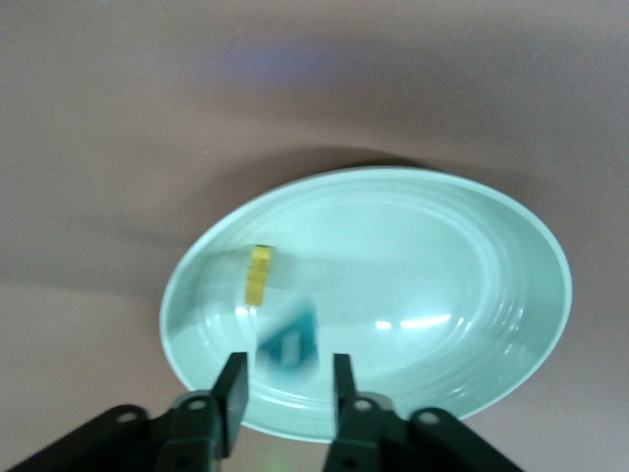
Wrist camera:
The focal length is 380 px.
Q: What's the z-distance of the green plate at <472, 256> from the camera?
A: 183 mm.
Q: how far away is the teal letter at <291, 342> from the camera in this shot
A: 213 mm.
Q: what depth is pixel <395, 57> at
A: 138 mm.
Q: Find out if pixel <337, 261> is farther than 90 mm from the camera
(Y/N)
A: Y.
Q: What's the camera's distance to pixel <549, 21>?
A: 132 mm.
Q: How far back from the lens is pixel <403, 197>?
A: 163 mm.
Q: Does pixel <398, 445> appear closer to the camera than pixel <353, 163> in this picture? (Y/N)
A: Y.
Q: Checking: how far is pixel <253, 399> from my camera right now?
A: 239 mm.
